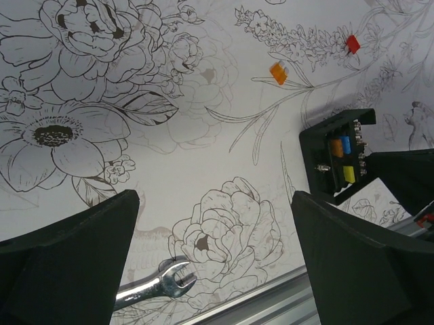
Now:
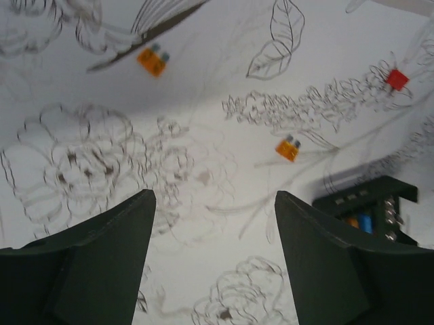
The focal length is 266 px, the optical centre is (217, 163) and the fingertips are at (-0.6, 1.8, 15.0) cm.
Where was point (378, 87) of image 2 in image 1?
[341, 46]
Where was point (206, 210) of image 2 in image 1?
[204, 111]
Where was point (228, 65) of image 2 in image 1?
out of view
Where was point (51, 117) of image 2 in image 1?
out of view
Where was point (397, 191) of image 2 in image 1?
[361, 114]
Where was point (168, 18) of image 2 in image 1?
out of view
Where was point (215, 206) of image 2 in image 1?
[213, 108]
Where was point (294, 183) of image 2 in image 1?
[280, 107]
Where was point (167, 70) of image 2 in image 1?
out of view
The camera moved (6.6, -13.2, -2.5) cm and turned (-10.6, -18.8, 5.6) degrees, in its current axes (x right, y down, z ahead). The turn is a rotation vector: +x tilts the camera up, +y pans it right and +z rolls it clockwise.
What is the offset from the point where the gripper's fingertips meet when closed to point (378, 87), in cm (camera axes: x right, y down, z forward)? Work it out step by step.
Match in image 1: (341, 46)
Lens distortion: small
Without the rotation = (341, 46) rotated by (10.6, 18.8, -5.6) degrees = (480, -85)
Parallax in y = -85 - 87 = -172 px
Pixels from centre = -85 - 163 = -248 px
Depth = (focal length · move down - pixels from centre · move ahead) / parallax = (266 · (-13.2) - (-248) · (-2.5)) / (-172) = (-3511.2 - 620) / (-172) = -4131.2 / (-172) = 24.0 cm
Right of the camera ≈ 14.7 cm
Down from the camera ≈ -6.9 cm
From the fingertips = (right, down, depth) - fingertips = (14.7, -6.9, 24.0) - (-0.6, 1.8, 15.0) = (15.3, -8.7, 9.0) cm
Between the fingers? no
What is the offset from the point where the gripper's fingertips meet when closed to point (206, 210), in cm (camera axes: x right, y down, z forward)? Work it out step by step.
Match in image 1: (204, 111)
Lens distortion: small
Without the rotation = (204, 111) rotated by (10.6, 18.8, -5.6) degrees = (287, 51)
Parallax in y = 51 - 210 = -159 px
Pixels from centre = 51 - 163 = -112 px
Depth = (focal length · move down - pixels from centre · move ahead) / parallax = (266 · (-13.2) - (-112) · (-2.5)) / (-159) = (-3511.2 - 280) / (-159) = -3791.2 / (-159) = 23.8 cm
Right of the camera = (x - centre x) · depth / focal length = (206 - 217) · 23.8 / 266 = -1.0 cm
Down from the camera = (y - centre y) · depth / focal length = (210 - 163) · 23.8 / 266 = 4.2 cm
From the fingertips = (right, down, depth) - fingertips = (-1.0, 4.2, 23.8) - (-0.6, 1.8, 15.0) = (-0.4, 2.4, 8.8) cm
Between the fingers? no
